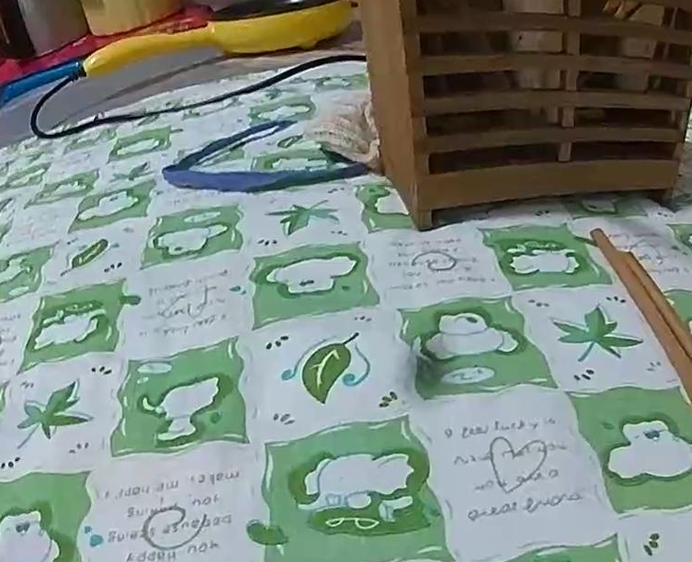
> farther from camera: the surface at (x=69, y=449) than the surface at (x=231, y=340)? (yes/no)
No
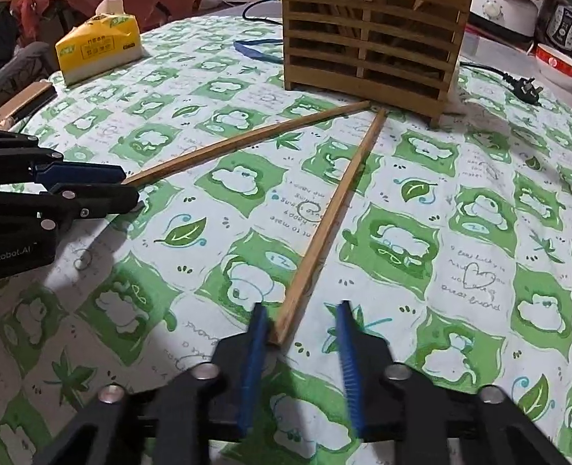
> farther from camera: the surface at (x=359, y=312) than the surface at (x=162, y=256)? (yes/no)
No
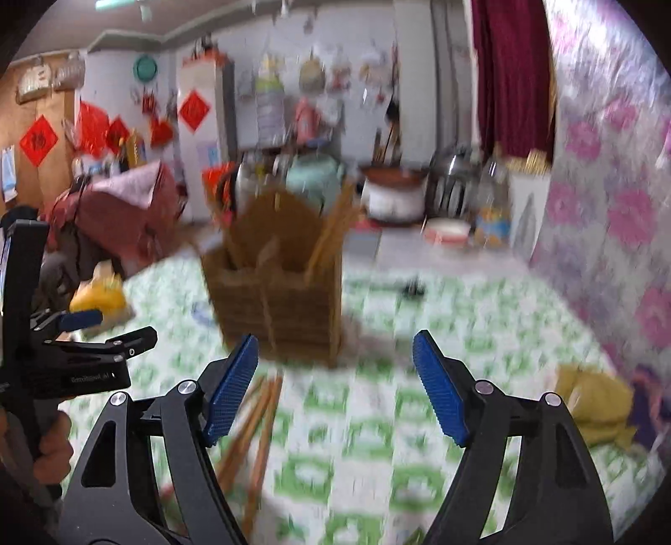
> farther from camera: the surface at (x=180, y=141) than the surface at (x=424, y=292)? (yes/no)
Yes
